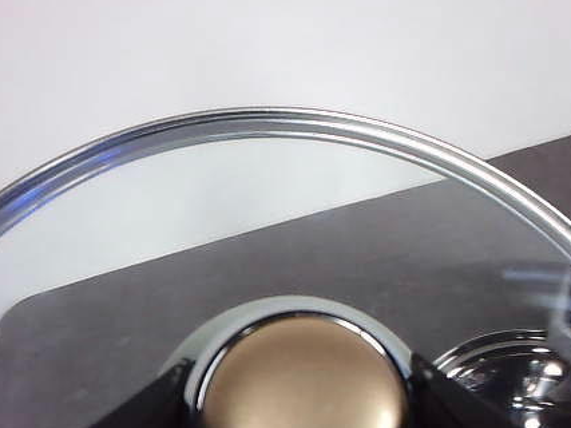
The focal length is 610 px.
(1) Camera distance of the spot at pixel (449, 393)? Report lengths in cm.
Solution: 10.7 centimeters or so.
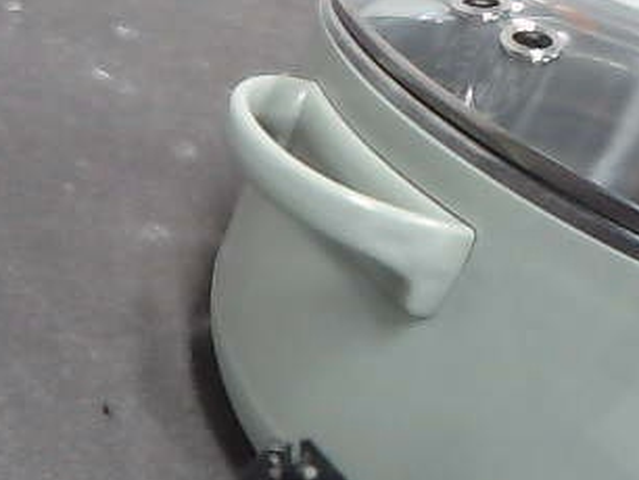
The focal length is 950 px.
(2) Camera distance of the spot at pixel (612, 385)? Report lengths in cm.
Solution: 20.2 centimeters or so.
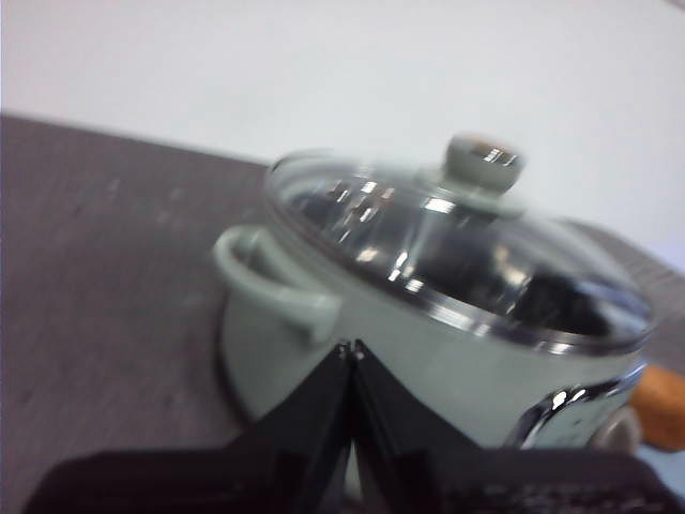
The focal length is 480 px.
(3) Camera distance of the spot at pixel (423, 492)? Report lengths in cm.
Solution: 5.7 centimeters or so.
